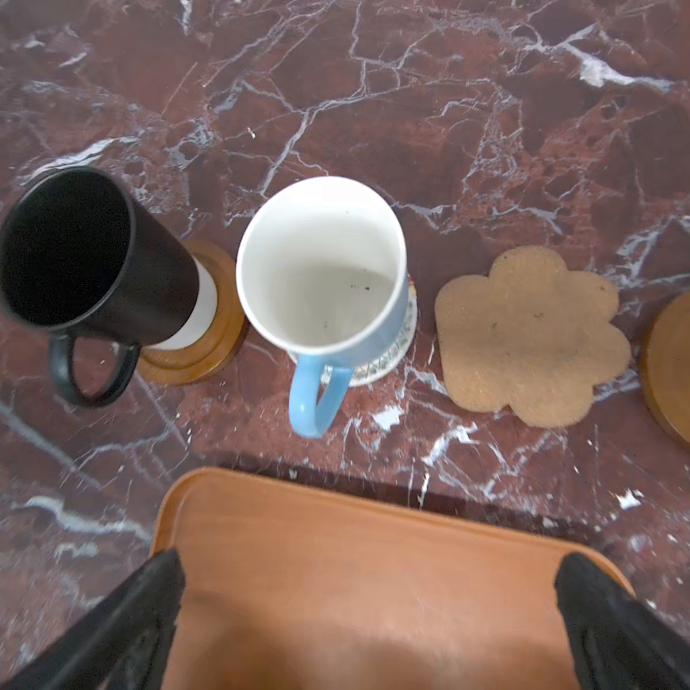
What direction, left or right, puts the gripper in line with the tan flower-shaped coaster at (529,338)? Tell me briefly.

Right, no doubt.

Distance between end-effector fingertips and the black cup at (96,274) (centimetres)? Answer in a sentence.

It measures 27.4 cm.

Along the gripper's forward direction, how far do the fingertips have left to the tan flower-shaped coaster at (529,338) (centimetres)? Tell me briefly.

Close to 17.5 cm.

